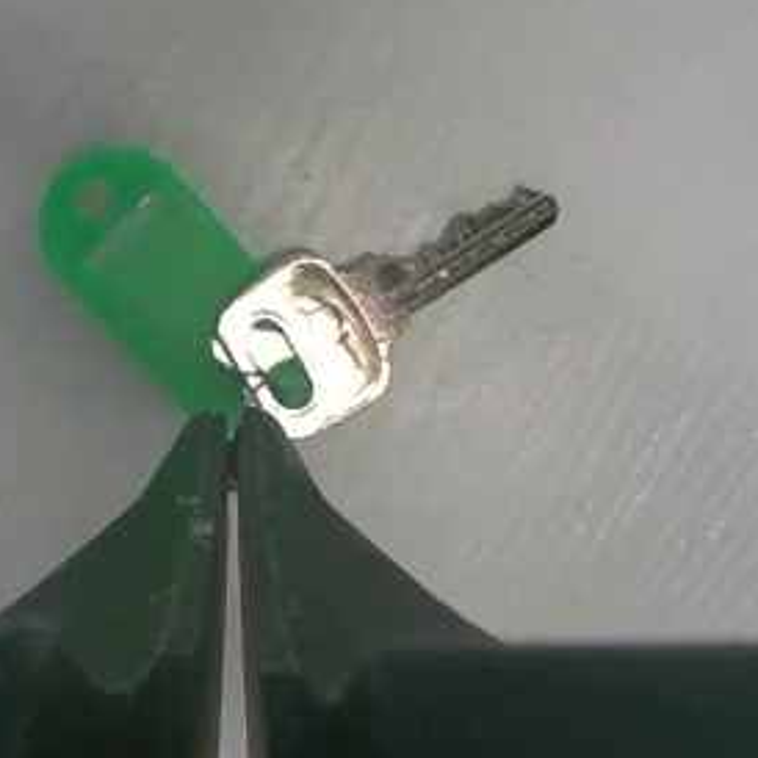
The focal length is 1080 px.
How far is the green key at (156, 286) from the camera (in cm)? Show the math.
Actual size ≈ 2.2 cm
Opposite edges: (111, 330), (223, 222)
Size in pixels = √((223 − 111)² + (330 − 222)²) = 156 px
Depth = focal length × actual size / size in pixels = 1080 × 2.2 / 156 = 15.2 cm
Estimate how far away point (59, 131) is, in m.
0.148
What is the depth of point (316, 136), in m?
0.153
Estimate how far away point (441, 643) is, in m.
0.074
